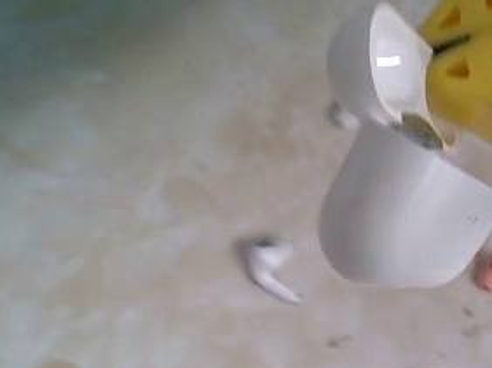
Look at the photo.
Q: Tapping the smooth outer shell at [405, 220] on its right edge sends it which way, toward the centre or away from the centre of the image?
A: toward the centre
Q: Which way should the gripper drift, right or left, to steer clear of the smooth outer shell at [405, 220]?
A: left
